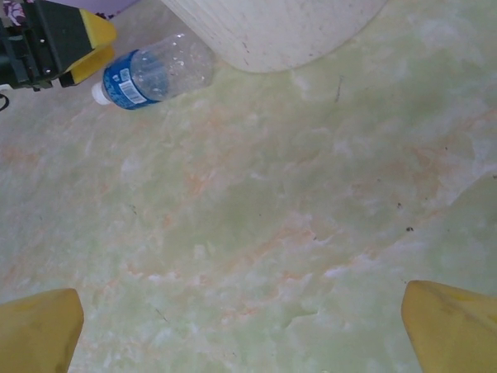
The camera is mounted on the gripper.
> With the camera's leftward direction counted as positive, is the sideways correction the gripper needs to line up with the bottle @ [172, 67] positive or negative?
Positive.
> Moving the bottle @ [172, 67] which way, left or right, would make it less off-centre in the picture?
Right.
